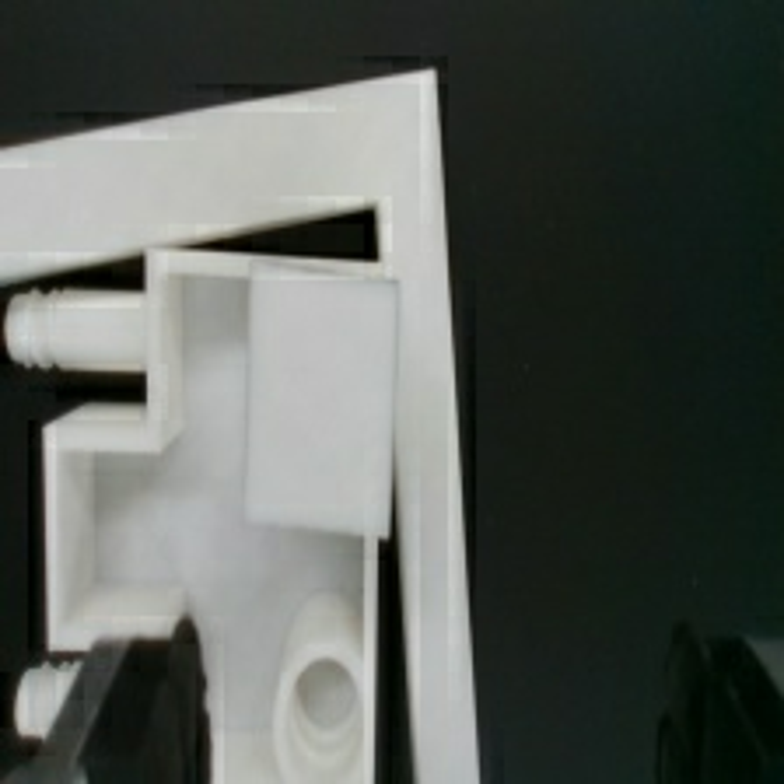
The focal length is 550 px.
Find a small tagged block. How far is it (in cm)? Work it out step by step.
Position in the image: (323, 376)
Opposite edges: (250, 400), (393, 404)
Apparent span = sqrt((393 - 250)**2 + (404 - 400)**2) = 143 px
Physical span ~ 2.9 cm
Distance = focal length * physical span / apparent span = 550 * 2.9 / 143 = 11.2 cm
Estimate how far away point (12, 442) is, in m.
0.19
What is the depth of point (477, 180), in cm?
20.1
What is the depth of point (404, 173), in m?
0.17
